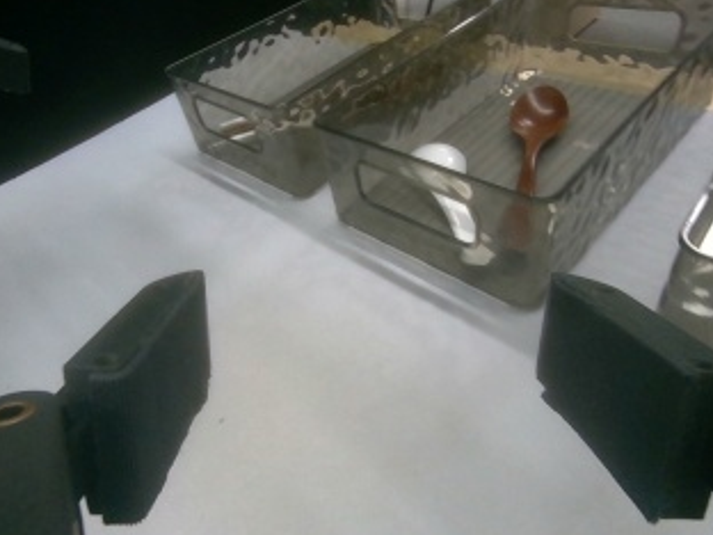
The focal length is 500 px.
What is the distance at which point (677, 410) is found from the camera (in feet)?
0.227

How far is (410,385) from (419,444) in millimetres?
32

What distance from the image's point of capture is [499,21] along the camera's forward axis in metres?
0.408

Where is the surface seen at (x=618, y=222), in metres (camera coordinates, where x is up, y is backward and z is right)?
(0.027, -0.308, 0.157)

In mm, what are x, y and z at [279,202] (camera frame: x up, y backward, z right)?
(50, -377, -59)

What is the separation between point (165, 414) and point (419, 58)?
13.00 inches

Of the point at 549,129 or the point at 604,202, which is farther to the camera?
the point at 549,129

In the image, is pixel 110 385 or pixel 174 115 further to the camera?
pixel 174 115

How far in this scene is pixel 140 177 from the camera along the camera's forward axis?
437 millimetres

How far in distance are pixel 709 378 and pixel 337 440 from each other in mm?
190

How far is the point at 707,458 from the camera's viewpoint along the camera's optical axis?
70mm

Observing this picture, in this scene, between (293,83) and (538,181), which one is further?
(293,83)

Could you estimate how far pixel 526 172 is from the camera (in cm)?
33.4

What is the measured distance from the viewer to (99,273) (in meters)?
0.349

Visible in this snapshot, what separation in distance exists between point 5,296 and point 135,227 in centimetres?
10.4

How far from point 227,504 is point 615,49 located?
43.0 centimetres

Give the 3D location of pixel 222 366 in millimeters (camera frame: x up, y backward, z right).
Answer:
(-56, -275, -75)

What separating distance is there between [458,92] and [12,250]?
38.2 cm

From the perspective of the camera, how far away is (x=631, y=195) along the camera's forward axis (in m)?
0.318

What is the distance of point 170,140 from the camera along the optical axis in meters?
0.477

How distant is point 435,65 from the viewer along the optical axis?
0.366 metres

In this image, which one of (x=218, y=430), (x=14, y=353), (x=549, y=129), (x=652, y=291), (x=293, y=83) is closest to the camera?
(x=218, y=430)

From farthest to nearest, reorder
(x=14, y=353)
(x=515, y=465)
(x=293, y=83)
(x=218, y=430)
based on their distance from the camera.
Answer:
(x=293, y=83), (x=14, y=353), (x=218, y=430), (x=515, y=465)
